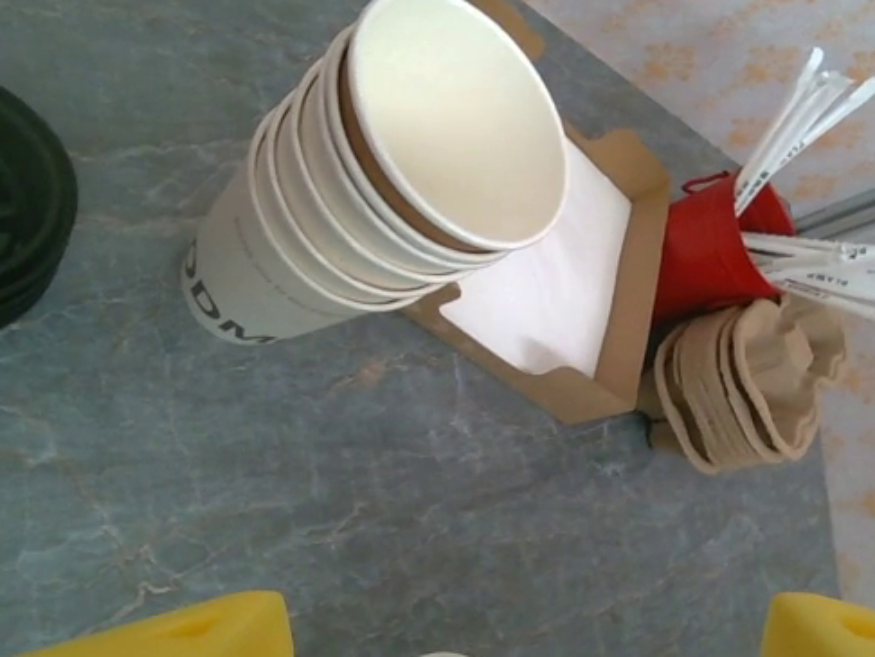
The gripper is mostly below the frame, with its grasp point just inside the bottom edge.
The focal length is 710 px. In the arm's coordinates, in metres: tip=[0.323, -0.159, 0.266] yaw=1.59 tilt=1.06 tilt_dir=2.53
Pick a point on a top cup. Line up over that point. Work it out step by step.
Top cup: pixel (456, 110)
Going straight down, the gripper lands at: (52, 616)
Offset right in the picture: about 0.060 m
Offset up in the picture: about 0.169 m
Picture right, in the arm's axes = (cos(yaw), sin(yaw)) = (cos(1.59), sin(1.59)) = (-0.019, 1.000)
Picture up, in the arm's axes = (-sin(yaw), cos(yaw)) = (-1.000, -0.019)
Move = offset right * picture right + offset up * picture up = 0.060 * (-0.019, 1.000) + 0.169 * (-1.000, -0.019) = (-0.170, 0.057) m
New position = tip + move = (0.323, -0.159) + (-0.170, 0.057) = (0.153, -0.102) m
Distance to move = sqrt((-0.170)^2 + 0.057^2) = 0.179 m
Already lined up (within 0.02 m)? 0.179 >= 0.02, so no
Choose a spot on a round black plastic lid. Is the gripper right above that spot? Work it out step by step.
Round black plastic lid: pixel (11, 171)
Going straight down, the gripper lands at: (52, 616)
Offset right in the picture: about -0.050 m
Offset up in the picture: about 0.150 m
Picture right, in the arm's axes = (cos(yaw), sin(yaw)) = (cos(1.59), sin(1.59)) = (-0.019, 1.000)
Picture up, in the arm's axes = (-sin(yaw), cos(yaw)) = (-1.000, -0.019)
Move = offset right * picture right + offset up * picture up = -0.050 * (-0.019, 1.000) + 0.150 * (-1.000, -0.019) = (-0.149, -0.053) m
New position = tip + move = (0.323, -0.159) + (-0.149, -0.053) = (0.174, -0.212) m
Distance to move = sqrt((-0.149)^2 + (-0.053)^2) = 0.158 m
Lined up (within 0.02 m)? 0.158 >= 0.02, so no
